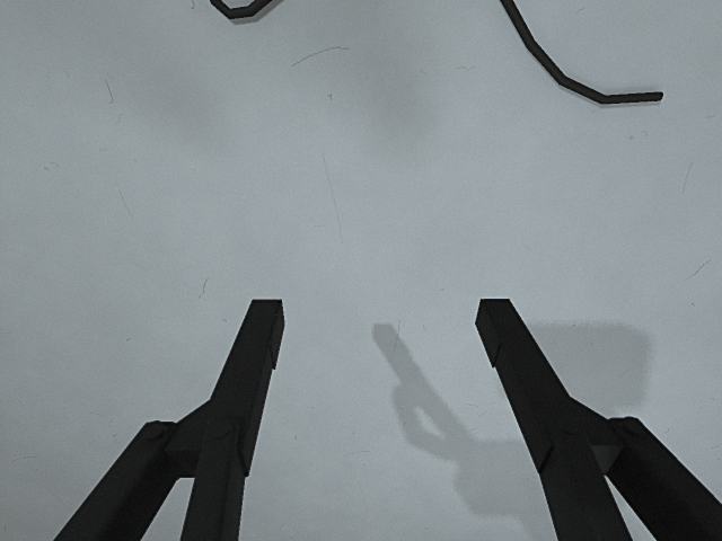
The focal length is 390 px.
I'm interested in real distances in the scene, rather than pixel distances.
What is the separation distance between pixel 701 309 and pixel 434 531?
31.3 cm

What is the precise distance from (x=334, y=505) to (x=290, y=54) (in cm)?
37.3

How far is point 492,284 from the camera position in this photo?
9.13 inches

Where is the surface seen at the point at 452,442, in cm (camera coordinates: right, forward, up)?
(7.4, 31.4, -13.8)

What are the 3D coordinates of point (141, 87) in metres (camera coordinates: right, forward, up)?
(-0.100, 0.178, 0.084)

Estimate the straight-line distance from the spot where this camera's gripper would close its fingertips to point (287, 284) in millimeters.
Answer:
110

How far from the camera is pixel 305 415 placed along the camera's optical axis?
299 millimetres

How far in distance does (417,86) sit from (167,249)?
161mm

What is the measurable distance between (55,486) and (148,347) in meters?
0.222

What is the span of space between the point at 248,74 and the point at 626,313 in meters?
0.252

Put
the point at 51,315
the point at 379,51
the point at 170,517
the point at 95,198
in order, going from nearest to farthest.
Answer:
the point at 379,51 < the point at 95,198 < the point at 51,315 < the point at 170,517

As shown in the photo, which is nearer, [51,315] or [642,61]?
[642,61]

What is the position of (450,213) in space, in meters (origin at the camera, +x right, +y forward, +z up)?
(0.048, 0.208, 0.030)

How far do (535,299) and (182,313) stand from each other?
0.722 feet

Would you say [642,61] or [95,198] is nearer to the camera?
[642,61]

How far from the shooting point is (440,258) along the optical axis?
22.3 cm

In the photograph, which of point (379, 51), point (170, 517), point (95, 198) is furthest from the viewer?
point (170, 517)

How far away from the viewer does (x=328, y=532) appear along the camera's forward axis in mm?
397

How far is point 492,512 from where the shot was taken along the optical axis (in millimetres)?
370

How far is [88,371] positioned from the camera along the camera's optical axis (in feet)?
0.912

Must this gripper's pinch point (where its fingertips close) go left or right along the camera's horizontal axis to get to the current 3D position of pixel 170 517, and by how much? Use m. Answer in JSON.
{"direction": "left", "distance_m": 0.195}

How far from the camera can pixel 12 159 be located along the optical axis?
197mm

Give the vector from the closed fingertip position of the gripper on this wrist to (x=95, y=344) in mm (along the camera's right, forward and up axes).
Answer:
(-187, 126, -35)

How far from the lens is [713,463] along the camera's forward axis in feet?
1.058

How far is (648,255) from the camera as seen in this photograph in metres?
0.220

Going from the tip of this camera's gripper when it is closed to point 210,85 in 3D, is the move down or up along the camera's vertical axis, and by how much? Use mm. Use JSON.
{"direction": "up", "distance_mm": 99}
